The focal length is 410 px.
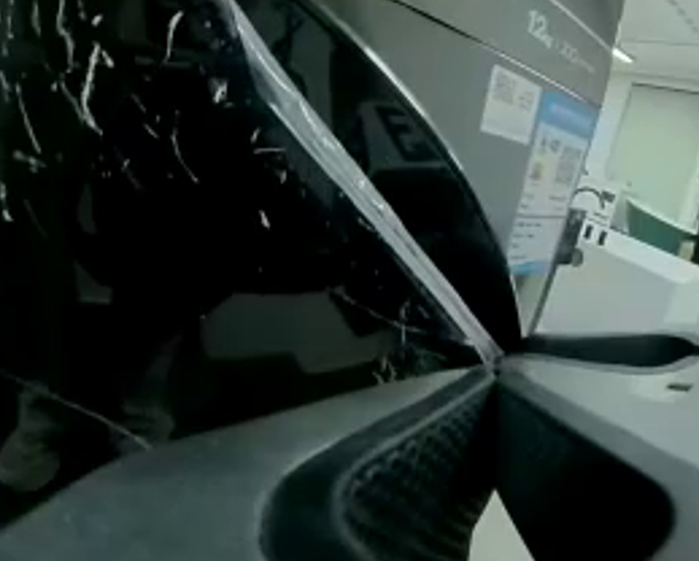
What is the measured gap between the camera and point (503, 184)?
0.195m

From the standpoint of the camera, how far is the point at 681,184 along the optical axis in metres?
3.826

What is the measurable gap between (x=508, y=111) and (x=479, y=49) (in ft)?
0.121

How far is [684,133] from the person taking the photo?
12.135 ft

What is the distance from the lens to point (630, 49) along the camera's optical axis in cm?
368.6

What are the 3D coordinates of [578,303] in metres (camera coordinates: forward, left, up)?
(1.990, -1.208, -0.173)

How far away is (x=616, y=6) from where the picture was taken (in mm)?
182

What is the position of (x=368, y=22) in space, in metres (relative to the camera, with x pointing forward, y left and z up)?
(0.133, -0.002, 0.094)

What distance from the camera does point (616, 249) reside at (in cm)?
185.4

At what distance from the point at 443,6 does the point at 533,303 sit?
7.72 inches

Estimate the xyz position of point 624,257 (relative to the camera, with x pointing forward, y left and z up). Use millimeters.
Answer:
(1774, -1383, 59)

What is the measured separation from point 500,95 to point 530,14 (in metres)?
0.047

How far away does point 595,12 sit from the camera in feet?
0.574

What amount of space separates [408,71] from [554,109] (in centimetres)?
10.1

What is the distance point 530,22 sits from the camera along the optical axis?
0.159 metres

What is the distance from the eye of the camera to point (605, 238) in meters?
1.896
